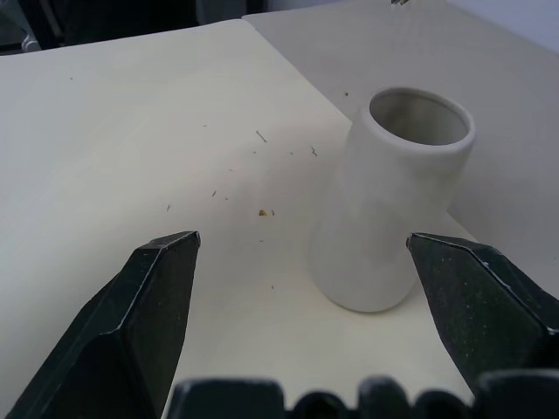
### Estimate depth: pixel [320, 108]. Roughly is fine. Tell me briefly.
Its depth is about 44cm.

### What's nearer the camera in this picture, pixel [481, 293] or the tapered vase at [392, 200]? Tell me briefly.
Closer: pixel [481, 293]

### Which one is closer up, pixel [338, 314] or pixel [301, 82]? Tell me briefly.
Pixel [338, 314] is closer to the camera.

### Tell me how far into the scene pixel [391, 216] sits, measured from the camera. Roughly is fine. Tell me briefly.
About 19cm from the camera.

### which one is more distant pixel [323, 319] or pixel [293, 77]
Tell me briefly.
Pixel [293, 77] is further away.

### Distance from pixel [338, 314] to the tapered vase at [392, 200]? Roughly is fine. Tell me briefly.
~11cm

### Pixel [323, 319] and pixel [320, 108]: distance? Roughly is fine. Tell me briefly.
~29cm

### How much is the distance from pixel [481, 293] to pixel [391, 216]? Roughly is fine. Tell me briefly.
My estimate is 12cm.

